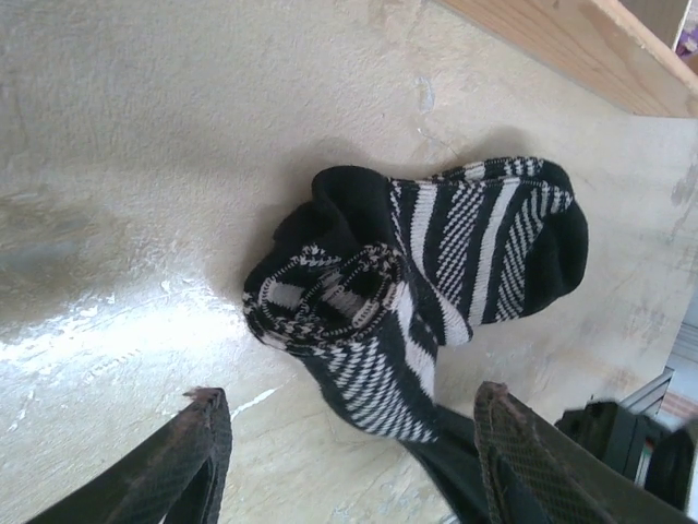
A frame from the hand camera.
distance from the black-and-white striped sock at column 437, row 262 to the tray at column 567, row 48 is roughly 104 mm
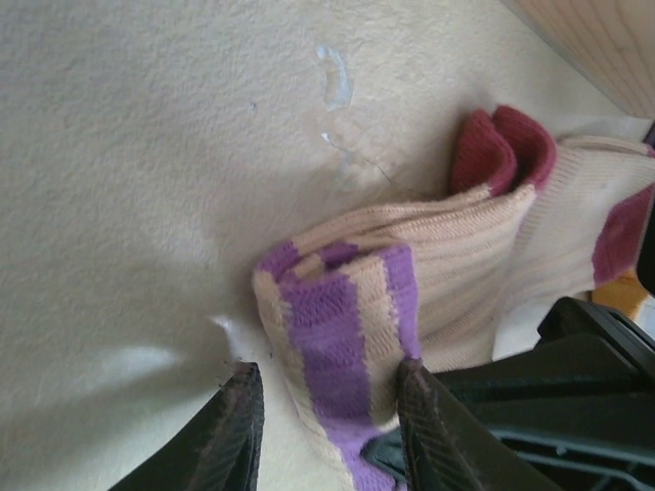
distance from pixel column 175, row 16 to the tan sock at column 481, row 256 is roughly 106 mm
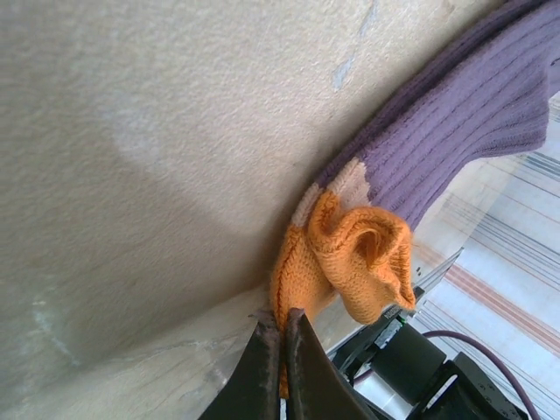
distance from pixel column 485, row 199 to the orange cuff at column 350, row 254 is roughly 379 mm
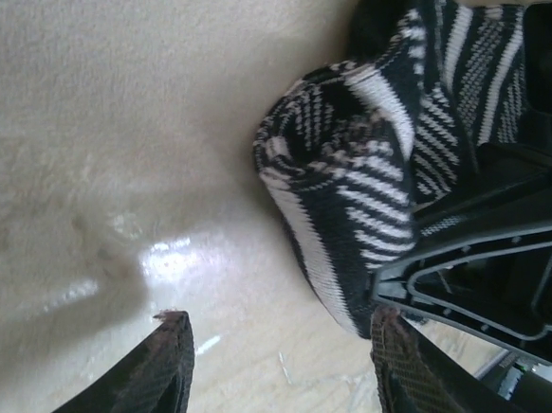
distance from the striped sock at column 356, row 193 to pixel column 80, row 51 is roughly 72 mm
